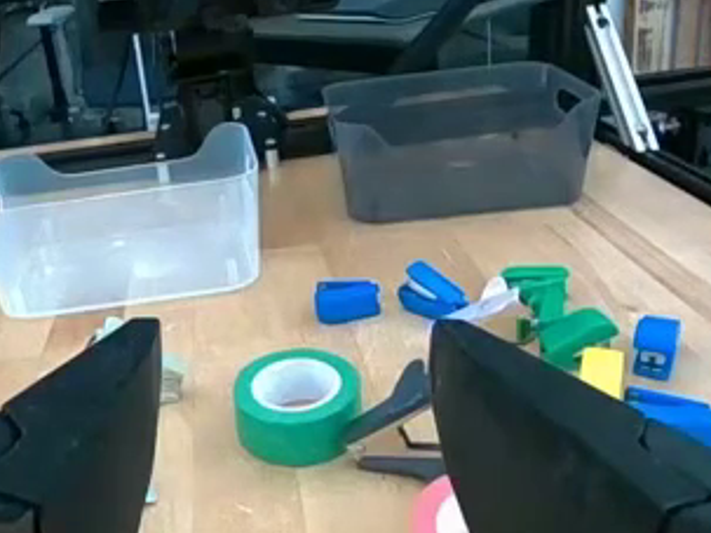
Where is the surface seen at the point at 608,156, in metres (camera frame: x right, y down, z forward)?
(0.215, -0.097, 0.700)

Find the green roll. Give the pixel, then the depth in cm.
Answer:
(301, 405), 37.8 cm

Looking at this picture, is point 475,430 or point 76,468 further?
point 475,430

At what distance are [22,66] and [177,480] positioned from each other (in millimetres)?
3076

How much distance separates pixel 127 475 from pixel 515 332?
0.358 metres

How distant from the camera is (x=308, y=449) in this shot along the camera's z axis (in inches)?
13.80

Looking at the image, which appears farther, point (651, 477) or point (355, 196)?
point (355, 196)

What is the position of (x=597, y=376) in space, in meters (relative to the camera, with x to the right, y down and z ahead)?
(0.108, 0.050, 0.376)

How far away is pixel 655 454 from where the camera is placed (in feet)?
0.241

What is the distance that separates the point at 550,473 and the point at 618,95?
685 millimetres

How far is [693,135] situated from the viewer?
31.76 inches

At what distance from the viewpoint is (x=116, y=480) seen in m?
0.078

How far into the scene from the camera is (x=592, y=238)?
21.81 inches

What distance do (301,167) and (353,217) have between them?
0.452 feet

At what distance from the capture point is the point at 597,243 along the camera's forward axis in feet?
1.793

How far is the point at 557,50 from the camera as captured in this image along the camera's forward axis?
76.5 cm

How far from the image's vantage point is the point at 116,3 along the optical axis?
0.514m

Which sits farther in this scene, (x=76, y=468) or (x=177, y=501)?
(x=177, y=501)
